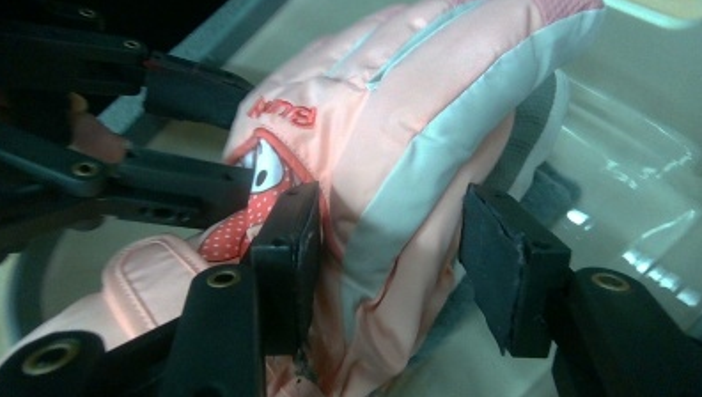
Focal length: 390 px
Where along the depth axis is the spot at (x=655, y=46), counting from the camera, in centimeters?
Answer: about 14.8 centimeters
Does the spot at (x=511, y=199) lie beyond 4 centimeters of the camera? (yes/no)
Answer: yes
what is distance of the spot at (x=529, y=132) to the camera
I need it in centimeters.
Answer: about 13.9 centimeters
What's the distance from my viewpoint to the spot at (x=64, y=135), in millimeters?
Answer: about 137 millimeters
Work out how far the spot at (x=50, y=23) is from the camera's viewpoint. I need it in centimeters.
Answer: about 13.7 centimeters
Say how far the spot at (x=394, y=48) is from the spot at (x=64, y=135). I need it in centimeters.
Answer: about 12.2 centimeters
